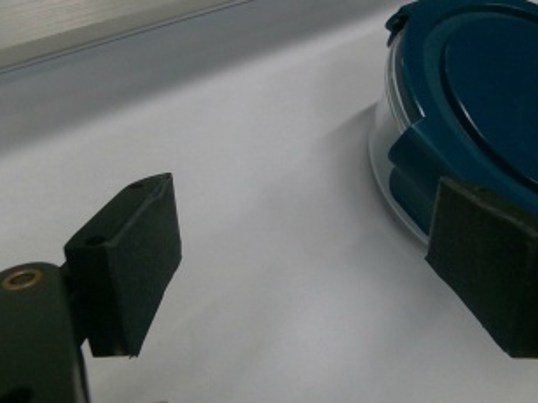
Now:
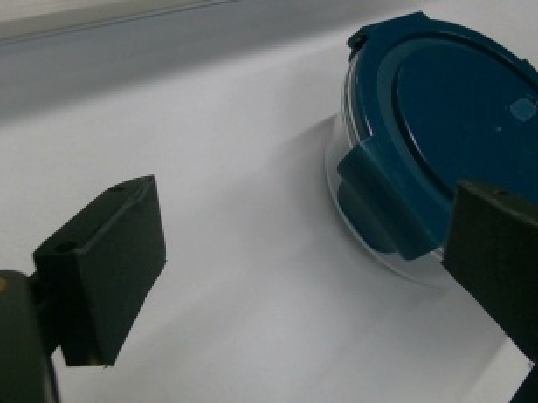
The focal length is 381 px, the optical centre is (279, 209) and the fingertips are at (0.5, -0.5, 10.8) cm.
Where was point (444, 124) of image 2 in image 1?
[501, 100]
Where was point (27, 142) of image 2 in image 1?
[71, 153]
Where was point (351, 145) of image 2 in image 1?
[401, 129]
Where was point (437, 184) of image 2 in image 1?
[499, 162]
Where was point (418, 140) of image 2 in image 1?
[474, 118]
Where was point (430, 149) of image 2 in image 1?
[488, 126]
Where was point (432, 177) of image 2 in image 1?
[493, 156]
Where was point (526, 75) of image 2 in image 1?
out of view
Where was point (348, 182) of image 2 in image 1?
[400, 168]
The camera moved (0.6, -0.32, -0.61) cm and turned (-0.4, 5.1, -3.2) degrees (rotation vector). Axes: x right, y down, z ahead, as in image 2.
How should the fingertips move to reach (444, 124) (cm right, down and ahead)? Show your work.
In image 1: (501, 100)
Lens distortion: small
Corrected for the turn = (501, 100) rotated by (0.4, -5.1, 3.2) degrees = (464, 113)
Shift in x = 464 − 444 = 20 px
Pixels from centre = 464 − 279 = 185 px
Depth = (focal length × move right − pixels from centre × move ahead) / shift = (381 × 0.6 − 185 × (-0.61)) / 20 = (228.6 − (-112.85)) / 20 = 341.45 / 20 = 17.1 cm
Right of the camera = (x − centre x) × depth / focal length = (444 − 279) × 17.1 / 381 = 7.4 cm
Down from the camera = (y − centre y) × depth / focal length = (124 − 209) × 17.1 / 381 = -3.8 cm
From the fingertips = (right, down, depth) − fingertips = (7.4, -3.8, 17.1) − (0.5, -0.5, 10.8) = (6.9, -3.3, 6.3) cm
Between the fingers? no
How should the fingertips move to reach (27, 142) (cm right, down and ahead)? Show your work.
In image 1: (71, 153)
Lens distortion: small
Corrected for the turn = (71, 153) rotated by (0.4, -5.1, 3.2) degrees = (28, 134)
Shift in y = 134 − 142 = -8 px, too small to triangulate
Depth by eye ≈ 17.5 cm
Right of the camera = (x − centre x) × depth / focal length = (27 − 279) × 17.5 / 381 = -11.6 cm
Down from the camera = (y − centre y) × depth / focal length = (142 − 209) × 17.5 / 381 = -3.1 cm
From the fingertips = (right, down, depth) − fingertips = (-11.6, -3.1, 17.5) − (0.5, -0.5, 10.8) = (-12.1, -2.6, 6.7) cm
Between the fingers? no
